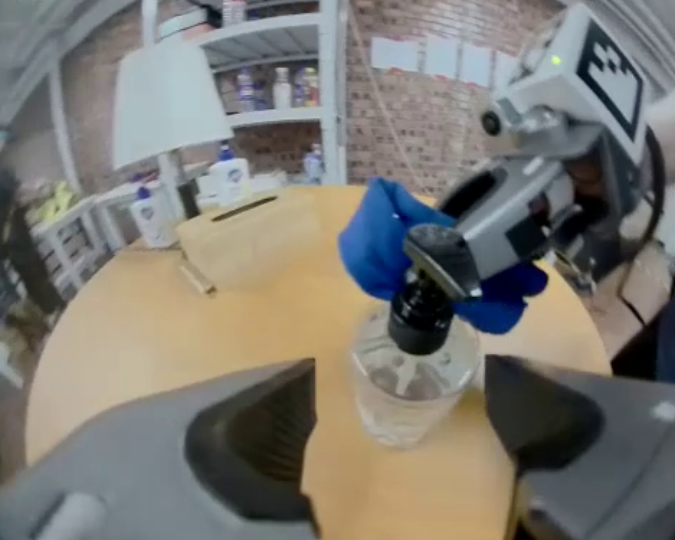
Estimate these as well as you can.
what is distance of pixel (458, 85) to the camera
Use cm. That's 102.8 cm.
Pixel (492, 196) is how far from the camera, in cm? About 9.7 cm from the camera.
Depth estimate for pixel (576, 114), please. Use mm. Estimated at 56 mm.
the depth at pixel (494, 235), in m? The depth is 0.092 m.
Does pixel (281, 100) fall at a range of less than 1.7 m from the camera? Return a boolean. true
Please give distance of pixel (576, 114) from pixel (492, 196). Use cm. About 7.7 cm, straight-line.
